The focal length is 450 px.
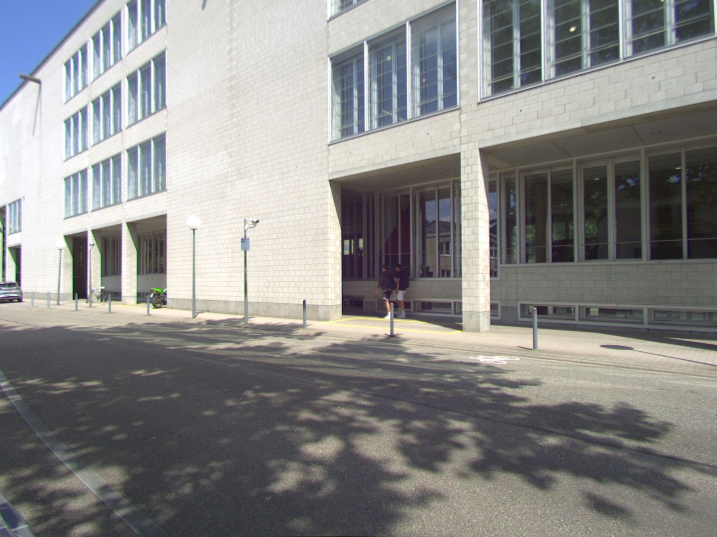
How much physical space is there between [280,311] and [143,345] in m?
6.93

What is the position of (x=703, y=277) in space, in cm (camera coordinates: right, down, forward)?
(822, 21, 1105)

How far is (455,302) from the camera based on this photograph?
595 inches

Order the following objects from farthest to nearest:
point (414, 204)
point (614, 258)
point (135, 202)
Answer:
1. point (135, 202)
2. point (414, 204)
3. point (614, 258)

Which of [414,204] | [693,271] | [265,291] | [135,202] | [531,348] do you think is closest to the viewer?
[531,348]

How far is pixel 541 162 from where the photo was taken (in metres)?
13.4

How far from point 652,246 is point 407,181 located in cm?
737

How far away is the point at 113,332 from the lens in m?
13.5

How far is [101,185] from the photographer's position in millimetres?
27891

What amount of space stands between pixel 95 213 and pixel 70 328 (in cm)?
1703

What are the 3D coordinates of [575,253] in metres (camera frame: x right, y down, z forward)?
(6.66, -0.44, 14.10)

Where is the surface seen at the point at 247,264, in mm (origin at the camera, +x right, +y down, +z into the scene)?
(-4564, -167, 18123)

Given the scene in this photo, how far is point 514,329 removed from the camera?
1265 cm

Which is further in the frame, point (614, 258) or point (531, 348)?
point (614, 258)

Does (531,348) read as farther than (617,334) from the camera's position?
No

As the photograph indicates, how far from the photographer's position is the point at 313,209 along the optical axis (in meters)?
15.7

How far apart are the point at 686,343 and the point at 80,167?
113 ft

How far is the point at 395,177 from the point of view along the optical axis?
14.8 meters

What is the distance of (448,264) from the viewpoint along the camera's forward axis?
1624cm

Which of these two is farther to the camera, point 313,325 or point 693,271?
point 313,325

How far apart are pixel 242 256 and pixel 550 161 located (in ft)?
38.7

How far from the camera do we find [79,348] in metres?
9.75

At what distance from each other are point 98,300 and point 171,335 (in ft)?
67.1
